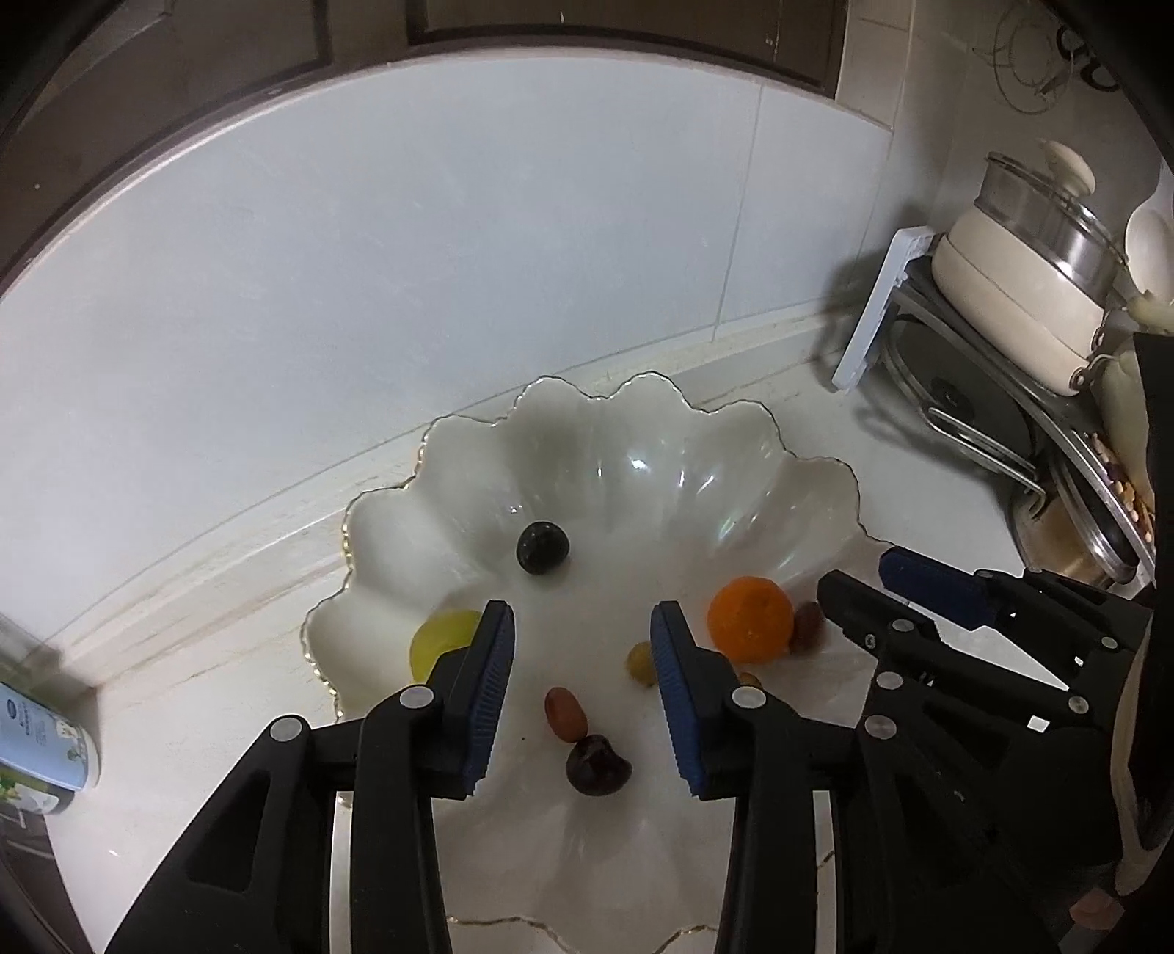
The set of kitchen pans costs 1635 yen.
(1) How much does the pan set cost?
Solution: The pan set costs 1635 yen.
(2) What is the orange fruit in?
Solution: The scalloped white bowl.
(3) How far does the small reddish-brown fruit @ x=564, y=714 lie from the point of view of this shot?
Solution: 19.0 centimetres
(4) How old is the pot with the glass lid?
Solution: I can't tell its age from the photo.
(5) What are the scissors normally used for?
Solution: They are normally used for cutting things.
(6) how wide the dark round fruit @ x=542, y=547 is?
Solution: 3.0 centimetres
